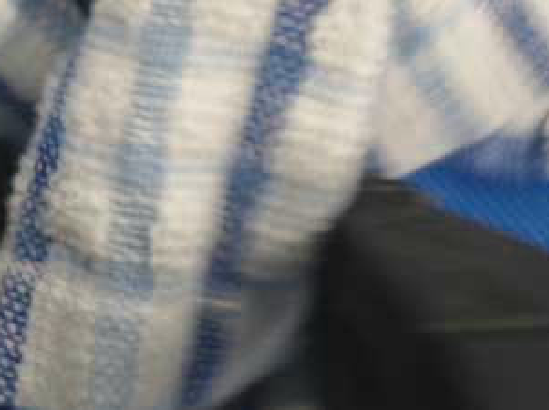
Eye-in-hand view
Q: what is distance of the spot at (248, 102) to the camera
[centimeters]
A: 12.1 centimetres
Q: In this image, which is closer: the spot at (405, 332) or the spot at (323, 254)?
A: the spot at (405, 332)
Q: Who's closer to the camera, the spot at (70, 277) or the spot at (497, 177)?
A: the spot at (70, 277)
Q: Give the depth of the towel seen at (172, 71) relative to the camera. [centimeters]
A: 11.9 centimetres
Q: How far back from the lens is the spot at (212, 31)? [centimeters]
A: 11.9 centimetres
Q: From the camera, how far is the spot at (243, 128)? [centimeters]
A: 12.2 centimetres
